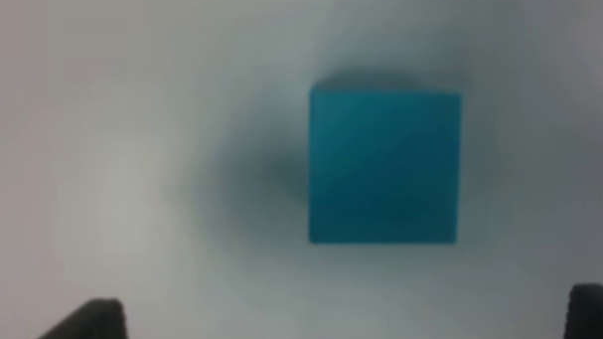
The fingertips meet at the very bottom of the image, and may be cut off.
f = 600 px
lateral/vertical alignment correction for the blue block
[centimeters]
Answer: 1.3 right, 2.1 up
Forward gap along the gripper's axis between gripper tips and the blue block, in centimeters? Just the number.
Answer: 4.7
